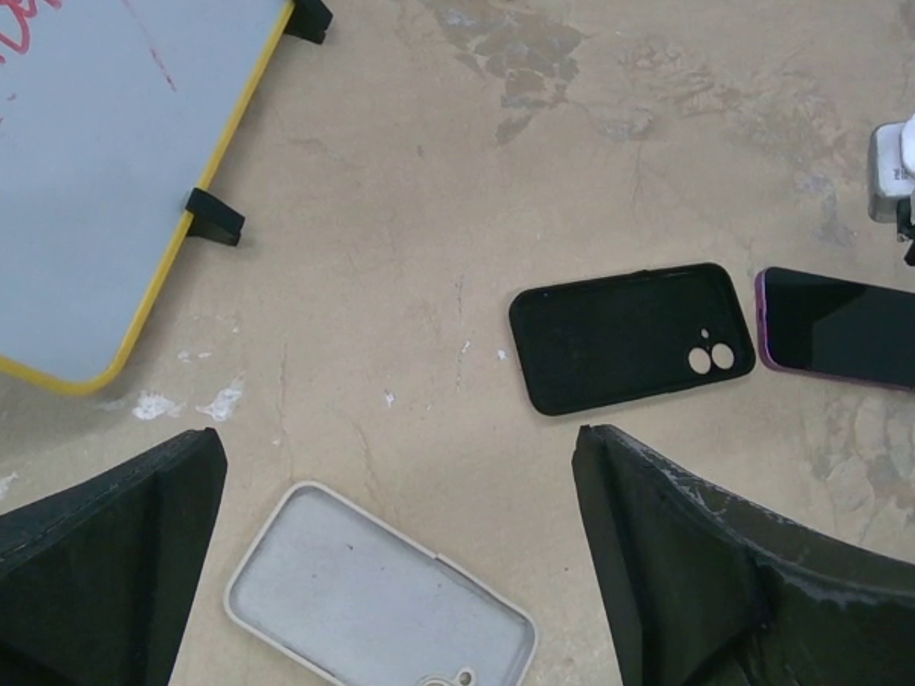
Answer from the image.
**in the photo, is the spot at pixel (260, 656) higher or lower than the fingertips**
Lower.

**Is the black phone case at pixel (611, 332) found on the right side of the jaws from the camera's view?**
Yes.

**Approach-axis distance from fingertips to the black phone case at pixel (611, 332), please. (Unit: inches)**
7

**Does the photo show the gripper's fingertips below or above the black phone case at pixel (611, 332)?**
Below.

